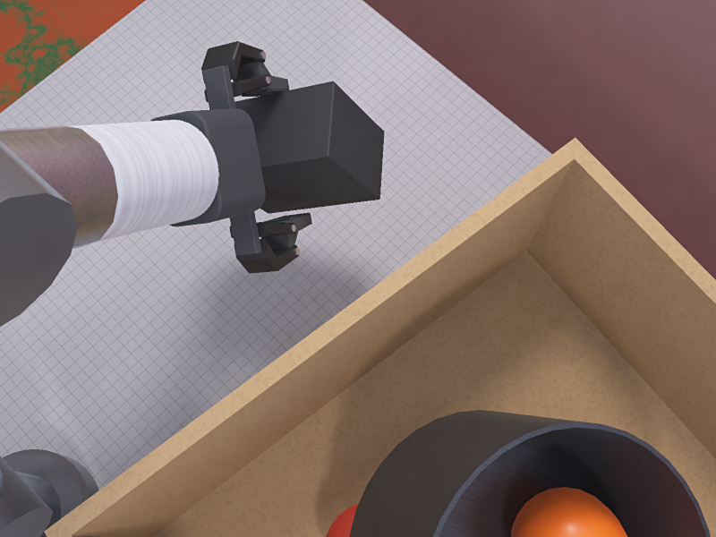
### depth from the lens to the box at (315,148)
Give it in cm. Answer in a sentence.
Relative to the camera, the box at (315,148) sits at a depth of 48.3 cm.

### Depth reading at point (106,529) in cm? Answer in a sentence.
The depth at point (106,529) is 48.0 cm.

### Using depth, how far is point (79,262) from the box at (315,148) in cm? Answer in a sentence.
The straight-line distance between point (79,262) and the box at (315,148) is 29.4 cm.

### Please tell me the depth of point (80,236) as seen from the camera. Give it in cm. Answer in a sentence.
From the lens, point (80,236) is about 33.9 cm away.

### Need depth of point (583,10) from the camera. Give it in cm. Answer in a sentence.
From the lens, point (583,10) is about 74.6 cm away.

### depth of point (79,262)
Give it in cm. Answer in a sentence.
Along the camera's viewing axis, point (79,262) is 67.5 cm out.

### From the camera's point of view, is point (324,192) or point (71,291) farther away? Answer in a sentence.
Comparing point (71,291) with point (324,192), the object at greater depth is point (71,291).

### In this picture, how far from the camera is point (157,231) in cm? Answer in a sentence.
The distance from the camera to point (157,231) comes out to 68.4 cm.

